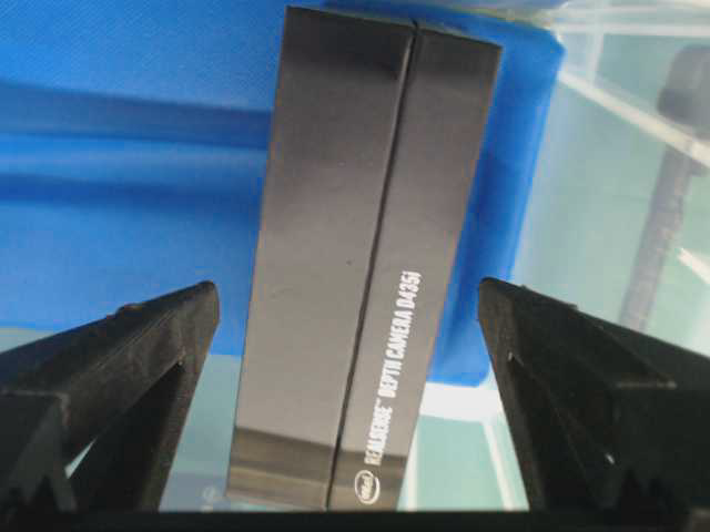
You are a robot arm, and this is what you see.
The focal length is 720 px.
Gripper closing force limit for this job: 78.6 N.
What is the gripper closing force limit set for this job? The gripper closing force limit is 78.6 N.
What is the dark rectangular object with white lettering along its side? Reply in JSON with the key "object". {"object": "Intel RealSense Depth Camera D435i box"}
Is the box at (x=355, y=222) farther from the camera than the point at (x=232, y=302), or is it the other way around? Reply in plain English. The point at (x=232, y=302) is deeper.
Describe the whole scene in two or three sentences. A dark grey Intel RealSense box lies on a bright blue item, between two black gripper fingers that reach in from the lower corners. The surface around it is pale and greenish, with whitish strips. On the right is a blurry, dark, rod-like object.
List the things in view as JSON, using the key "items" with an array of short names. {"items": ["dark grey RealSense box", "blue item under the box", "two black gripper fingers", "blurry dark rod-like object", "pale surface with whitish strips"]}
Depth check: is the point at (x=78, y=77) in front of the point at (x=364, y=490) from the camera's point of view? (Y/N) N
